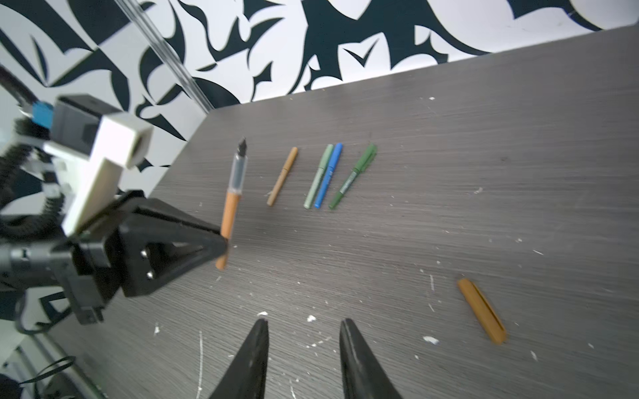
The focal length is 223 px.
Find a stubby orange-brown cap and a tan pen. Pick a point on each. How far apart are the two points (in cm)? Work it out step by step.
Stubby orange-brown cap: at (481, 311), depth ≈ 22.4 cm
Tan pen: at (283, 176), depth ≈ 45.6 cm
Offset across the image ≈ 26.9 cm
Depth offset = 45.6 − 22.4 = 23.2 cm
Distance = √(offset across the image² + depth offset²) = √(26.9² + 23.2²) = 35.5 cm
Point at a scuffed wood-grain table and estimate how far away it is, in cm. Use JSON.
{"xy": [484, 155], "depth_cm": 32.4}
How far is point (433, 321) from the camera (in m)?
0.242
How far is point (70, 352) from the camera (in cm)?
42.9
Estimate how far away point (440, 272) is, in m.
0.265
